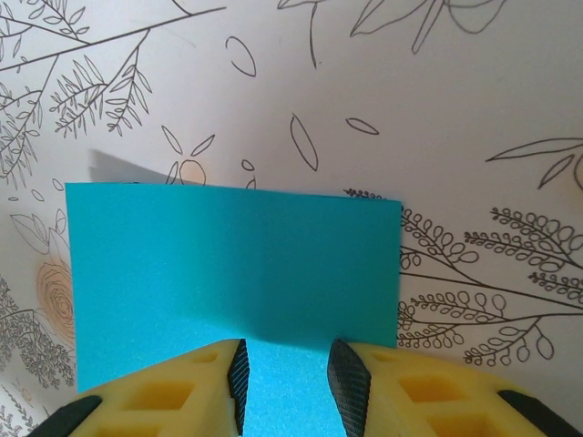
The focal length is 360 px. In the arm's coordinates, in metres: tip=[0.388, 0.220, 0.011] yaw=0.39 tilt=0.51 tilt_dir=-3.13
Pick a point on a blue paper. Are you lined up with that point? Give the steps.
Blue paper: at (183, 269)
Spot straight below the gripper: (300, 351)
Error right in the picture ~ -0.037 m
Error up in the picture ~ 0.018 m
Picture right, in the arm's axes = (cos(yaw), sin(yaw)) = (cos(0.39), sin(0.39)) = (0.925, 0.380)
Picture up, in the arm's axes = (-sin(yaw), cos(yaw)) = (-0.380, 0.925)
Move = error right * picture right + error up * picture up = -0.037 * (0.925, 0.380) + 0.018 * (-0.380, 0.925) = (-0.041, 0.003) m
New position = tip + move = (0.388, 0.220) + (-0.041, 0.003) = (0.347, 0.223) m
Distance to move = sqrt((-0.041)**2 + 0.003**2) = 0.041 m
Lined up (within 0.02 m)? 0.041 >= 0.02, so no
